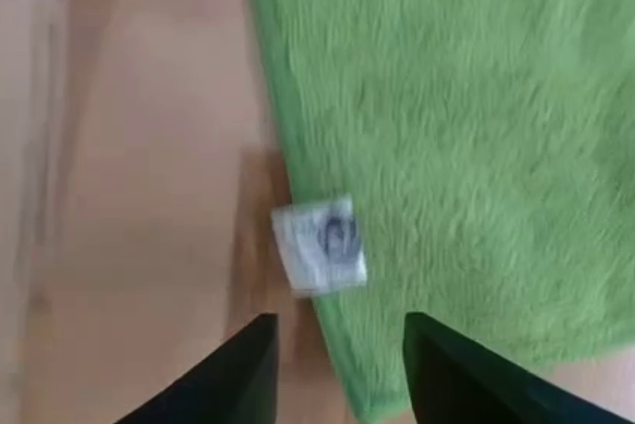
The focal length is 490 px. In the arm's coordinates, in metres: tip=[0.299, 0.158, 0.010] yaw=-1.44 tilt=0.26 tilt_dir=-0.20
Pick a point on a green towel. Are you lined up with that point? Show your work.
Green towel: at (529, 114)
Where the gripper would land: (332, 320)
Offset right in the picture ≈ 0.048 m
Offset up in the picture ≈ 0.051 m
Picture right, in the arm's axes = (cos(yaw), sin(yaw)) = (cos(-1.44), sin(-1.44)) = (0.130, -0.991)
Picture up, in the arm's axes = (-sin(yaw), cos(yaw)) = (0.991, 0.130)
Move = offset right × picture right + offset up × picture up = 0.048 × (0.130, -0.991) + 0.051 × (0.991, 0.130) = (0.057, -0.041) m
Target = tip + move = (0.299, 0.158) + (0.057, -0.041) = (0.356, 0.117) m
Length of the move = √(0.057² + (-0.041)²) = 0.070 m
Lined up (within 0.02 m)? 0.070 ≥ 0.02, so no
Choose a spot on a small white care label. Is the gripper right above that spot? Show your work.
Small white care label: at (316, 226)
Where the gripper would land: (332, 320)
Offset right in the picture ≈ -0.005 m
Offset up in the picture ≈ 0.023 m
Picture right, in the arm's axes = (cos(yaw), sin(yaw)) = (cos(-1.44), sin(-1.44)) = (0.130, -0.991)
Picture up, in the arm's axes = (-sin(yaw), cos(yaw)) = (0.991, 0.130)
Move = offset right × picture right + offset up × picture up = -0.005 × (0.130, -0.991) + 0.023 × (0.991, 0.130) = (0.022, 0.008) m
Target = tip + move = (0.299, 0.158) + (0.022, 0.008) = (0.321, 0.166) m
Length of the move = √(0.022² + 0.008²) = 0.023 m
Lined up (within 0.02 m)? 0.023 ≥ 0.02, so no
